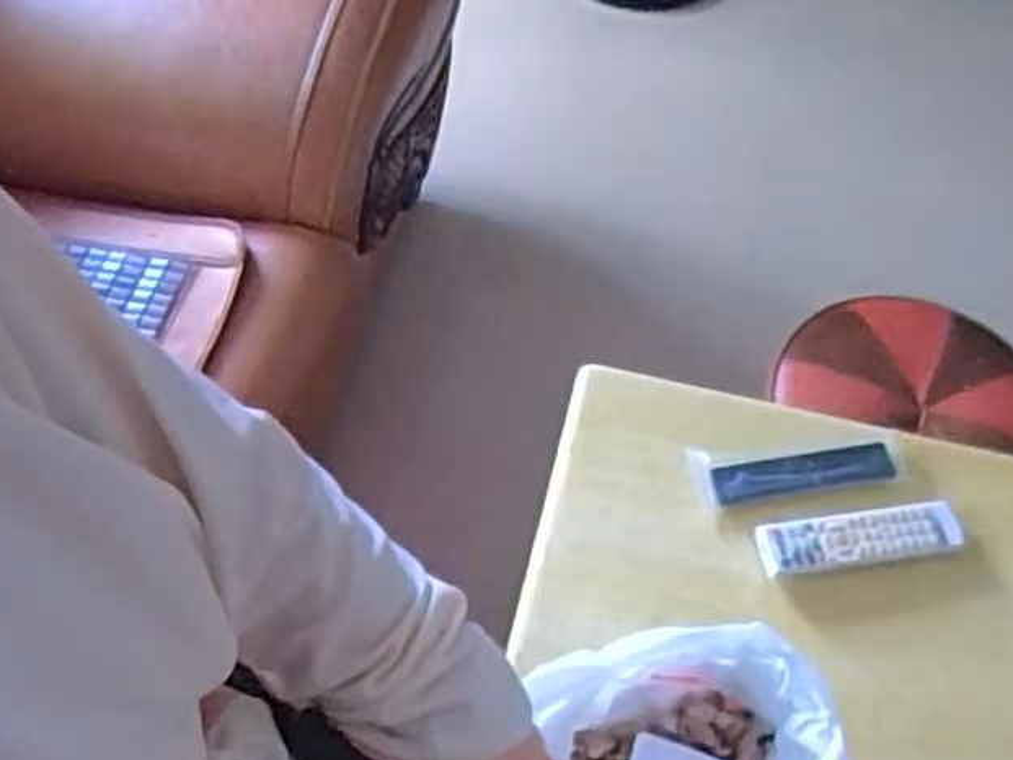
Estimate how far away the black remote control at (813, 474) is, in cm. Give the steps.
Edges: (709, 487), (892, 457)
Physical size parallel to the image plane ≈ 17.8 cm
Size in pixels = √((892 − 709)² + (487 − 457)²) = 185 px
Focal length ≈ 1020 px
Distance from the camera = focal length × physical size ÷ size in pixels = 1020 × 17.8 ÷ 185 = 98.1 cm
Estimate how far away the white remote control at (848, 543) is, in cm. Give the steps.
Edges: (757, 554), (962, 524)
Physical size parallel to the image plane ≈ 19.0 cm
Size in pixels = √((962 − 757)² + (554 − 524)²) = 207 px
Distance from the camera = focal length × physical size ÷ size in pixels = 1020 × 19.0 ÷ 207 = 93.6 cm
